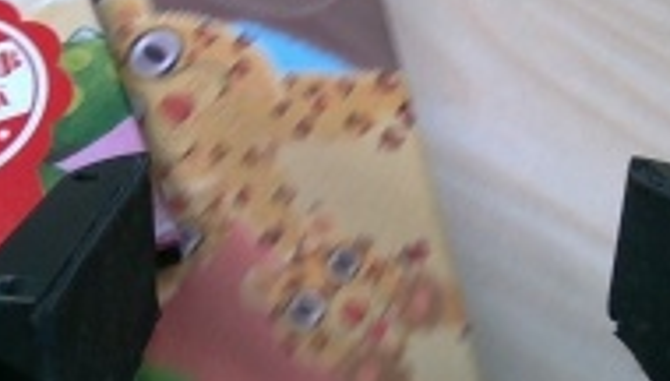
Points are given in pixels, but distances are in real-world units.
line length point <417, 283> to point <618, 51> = 3.4 inches.
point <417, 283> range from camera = 4.4 inches.
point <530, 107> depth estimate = 6.3 inches.
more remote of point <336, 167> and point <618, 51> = Point <618, 51>.
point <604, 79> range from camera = 6.4 inches.
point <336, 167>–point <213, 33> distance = 1.3 inches.
